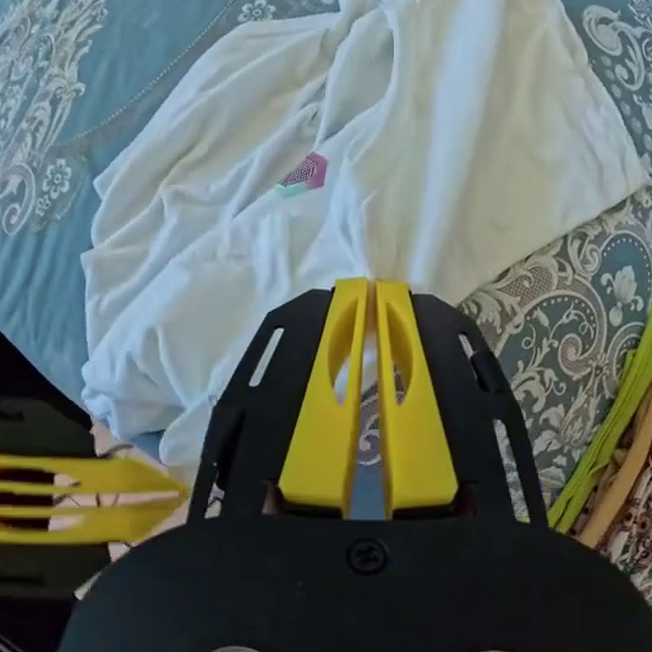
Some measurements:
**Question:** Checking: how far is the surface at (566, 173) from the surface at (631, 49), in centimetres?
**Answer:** 28.3

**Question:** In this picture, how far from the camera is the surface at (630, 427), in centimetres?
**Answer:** 24.6

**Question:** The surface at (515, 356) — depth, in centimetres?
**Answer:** 27.0

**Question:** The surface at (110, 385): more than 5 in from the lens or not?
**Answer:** Yes.

